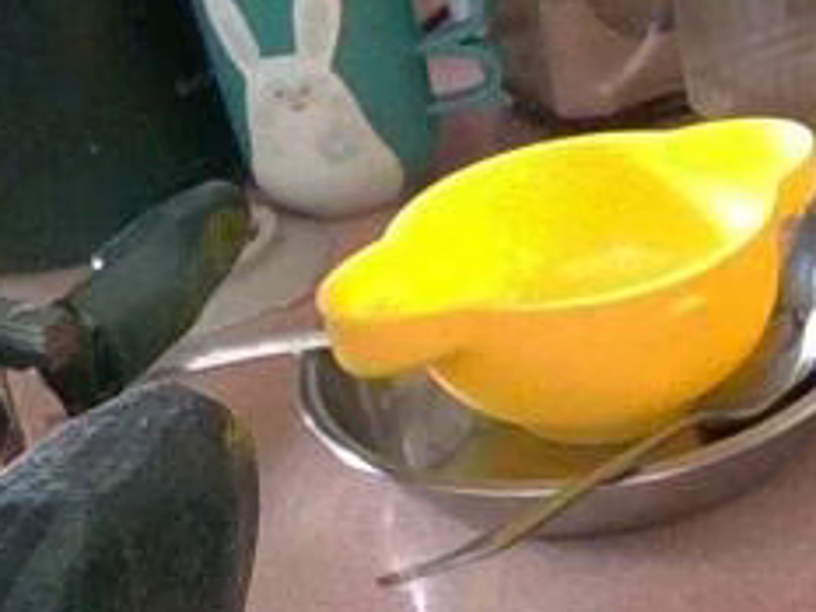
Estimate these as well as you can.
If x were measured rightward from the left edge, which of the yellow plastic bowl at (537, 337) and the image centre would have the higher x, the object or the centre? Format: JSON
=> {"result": "the object"}
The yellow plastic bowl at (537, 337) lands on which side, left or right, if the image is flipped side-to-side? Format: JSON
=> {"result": "left"}
